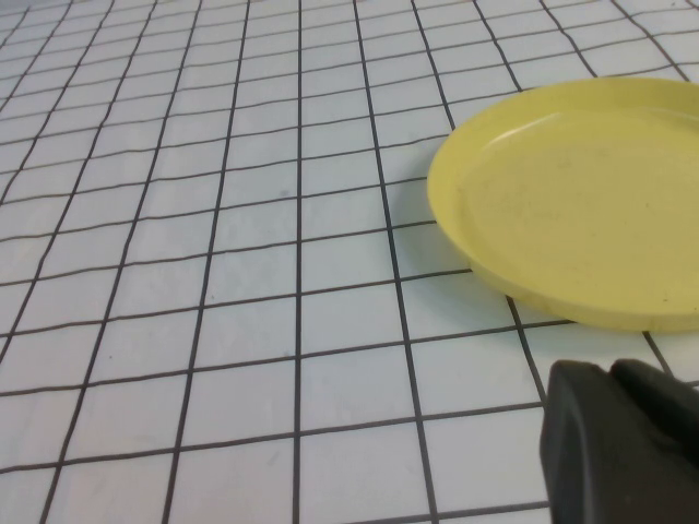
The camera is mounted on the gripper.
Which one is closer to the lens, the point at (486, 366) or the yellow plate at (579, 197), in this image?
the point at (486, 366)

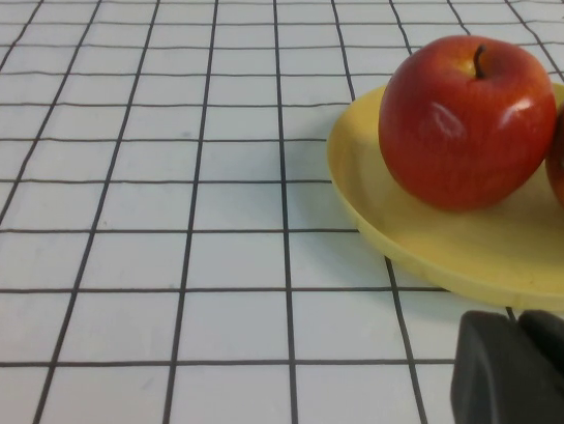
Which one is closer to the lens, the point at (467, 333) or the yellow plate at (437, 254), in this image?
the point at (467, 333)

